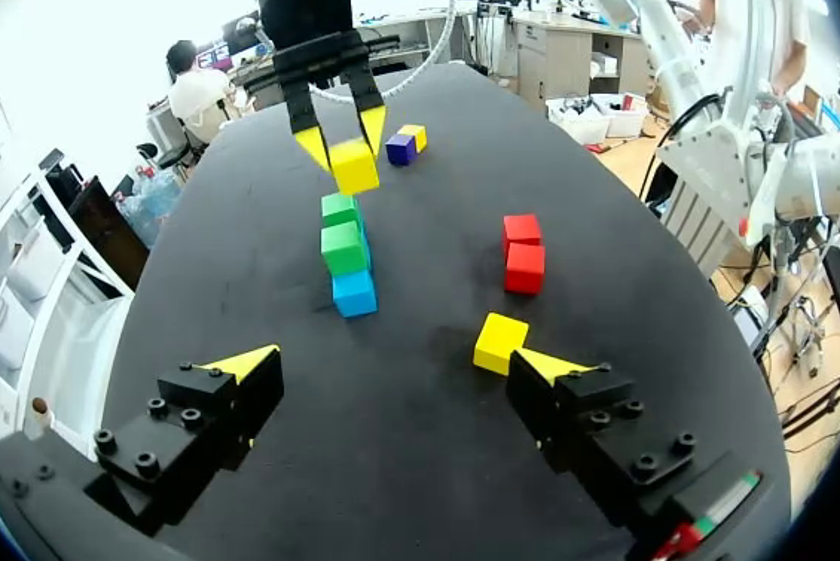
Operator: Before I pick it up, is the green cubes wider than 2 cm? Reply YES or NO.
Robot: YES
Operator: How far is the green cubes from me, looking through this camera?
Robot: roughly 24.0 cm
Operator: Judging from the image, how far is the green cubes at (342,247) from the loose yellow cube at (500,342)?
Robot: roughly 13.6 cm
